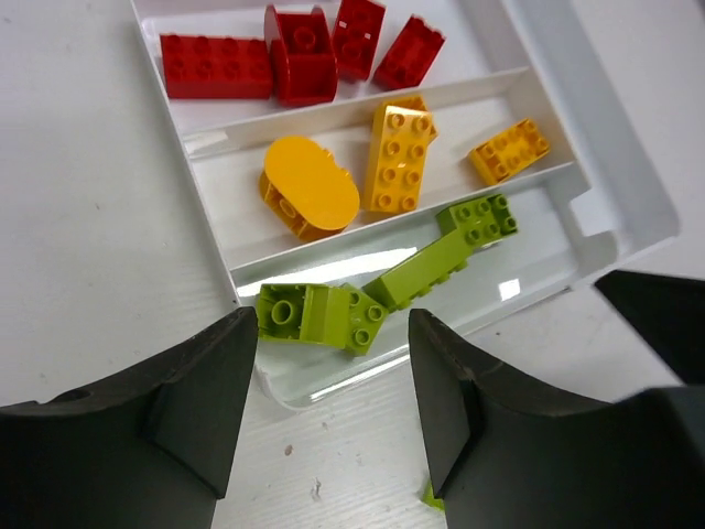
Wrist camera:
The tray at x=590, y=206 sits 349 mm from the camera.
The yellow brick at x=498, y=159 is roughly 30 mm across.
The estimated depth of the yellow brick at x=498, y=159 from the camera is 309 mm.
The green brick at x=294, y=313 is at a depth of 230 mm.
